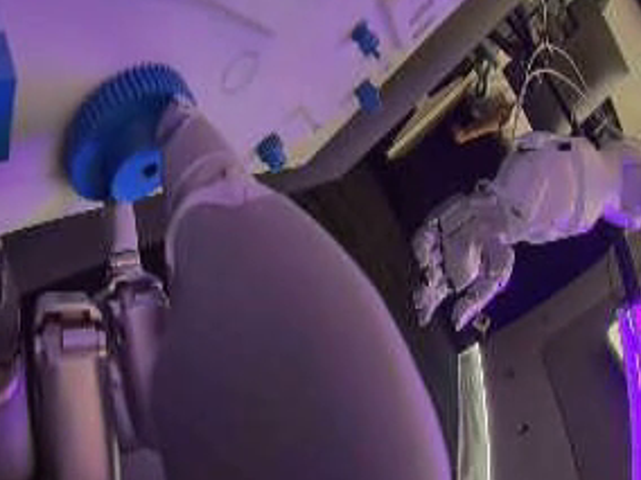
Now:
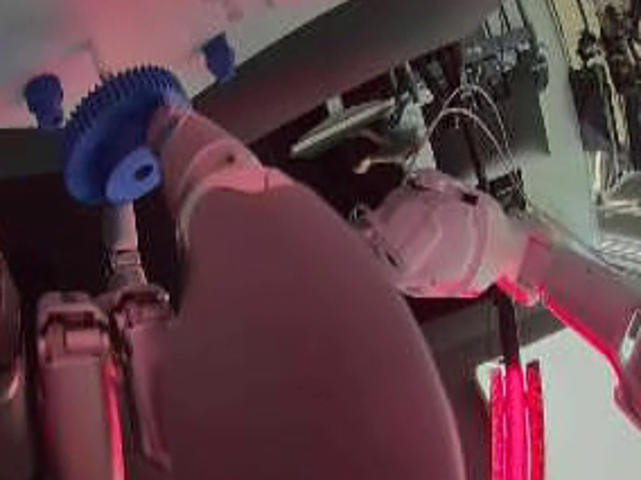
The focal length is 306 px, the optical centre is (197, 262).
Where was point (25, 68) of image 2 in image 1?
[266, 126]
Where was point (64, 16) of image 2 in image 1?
[299, 87]
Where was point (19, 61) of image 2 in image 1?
[265, 121]
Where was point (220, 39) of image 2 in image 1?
[369, 79]
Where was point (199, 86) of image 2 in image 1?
[347, 117]
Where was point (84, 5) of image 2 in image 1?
[311, 78]
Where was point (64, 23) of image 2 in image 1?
[297, 91]
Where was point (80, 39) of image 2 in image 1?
[300, 100]
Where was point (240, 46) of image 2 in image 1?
[377, 79]
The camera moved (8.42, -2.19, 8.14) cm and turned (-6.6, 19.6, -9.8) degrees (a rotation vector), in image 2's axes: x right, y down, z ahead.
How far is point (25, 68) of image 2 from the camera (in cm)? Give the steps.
Match in image 1: (266, 126)
Lens distortion: too large to triangulate
Depth by eye: about 13.6 cm
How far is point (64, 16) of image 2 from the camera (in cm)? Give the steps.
Match in image 1: (299, 87)
Lens distortion: too large to triangulate
Depth by eye: about 11.7 cm
